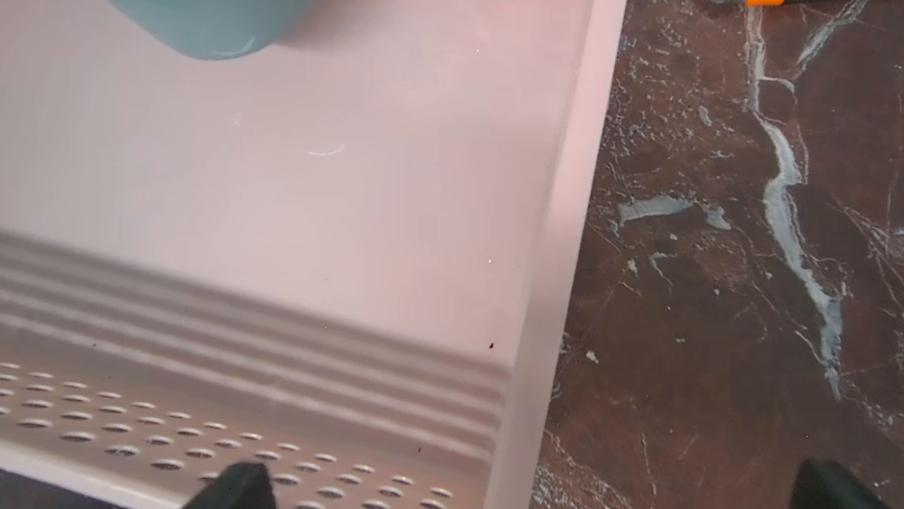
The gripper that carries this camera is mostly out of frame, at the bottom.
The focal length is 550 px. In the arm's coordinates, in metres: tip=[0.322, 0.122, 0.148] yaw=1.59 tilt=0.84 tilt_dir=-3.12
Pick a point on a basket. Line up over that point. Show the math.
Basket: at (606, 32)
Where the gripper would land: (533, 462)
Gap right in the picture: about 0.024 m
Gap up in the picture: about 0.121 m
Picture right, in the arm's axes = (cos(yaw), sin(yaw)) = (cos(1.59), sin(1.59)) = (-0.019, 1.000)
Picture up, in the arm's axes = (-sin(yaw), cos(yaw)) = (-1.000, -0.019)
Move = gap right * picture right + gap up * picture up = 0.024 * (-0.019, 1.000) + 0.121 * (-1.000, -0.019) = (-0.121, 0.022) m
Target = tip + move = (0.322, 0.122) + (-0.121, 0.022) = (0.201, 0.144) m
Distance to move = sqrt((-0.121)^2 + 0.022^2) = 0.123 m
Lined up before the move (within 0.02 m)? 0.123 >= 0.02, so no
